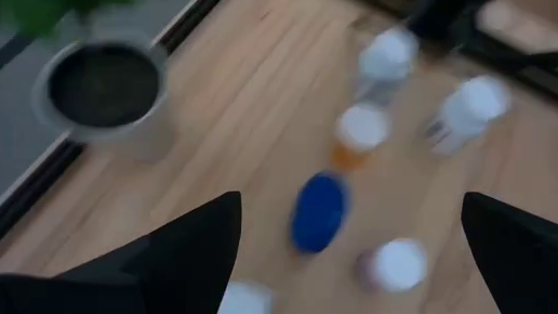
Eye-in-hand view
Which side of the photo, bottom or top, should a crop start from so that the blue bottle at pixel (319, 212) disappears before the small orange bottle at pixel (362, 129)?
bottom
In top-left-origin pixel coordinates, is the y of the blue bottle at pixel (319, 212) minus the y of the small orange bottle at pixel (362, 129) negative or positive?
positive
